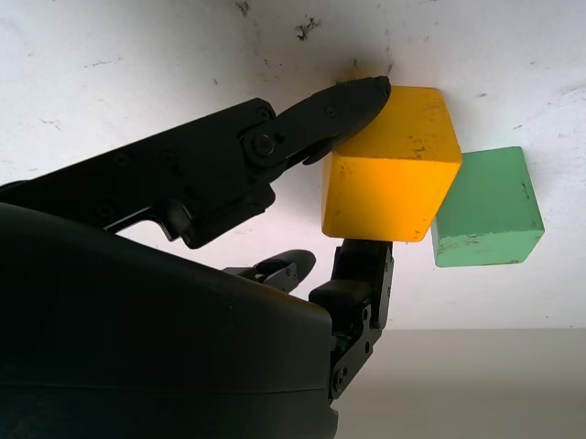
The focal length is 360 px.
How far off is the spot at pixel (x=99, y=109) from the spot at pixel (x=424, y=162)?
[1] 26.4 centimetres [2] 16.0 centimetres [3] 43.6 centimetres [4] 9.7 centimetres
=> 2
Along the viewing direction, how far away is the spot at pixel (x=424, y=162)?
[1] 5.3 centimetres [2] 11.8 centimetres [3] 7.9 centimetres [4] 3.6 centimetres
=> 2
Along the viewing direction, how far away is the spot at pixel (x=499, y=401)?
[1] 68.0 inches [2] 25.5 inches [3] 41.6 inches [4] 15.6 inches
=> 2
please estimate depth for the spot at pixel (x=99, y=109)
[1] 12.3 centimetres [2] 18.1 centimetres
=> 2
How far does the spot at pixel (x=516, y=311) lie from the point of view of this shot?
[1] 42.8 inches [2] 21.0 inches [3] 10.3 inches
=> 2
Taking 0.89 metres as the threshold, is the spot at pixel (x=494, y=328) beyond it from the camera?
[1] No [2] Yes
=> 1
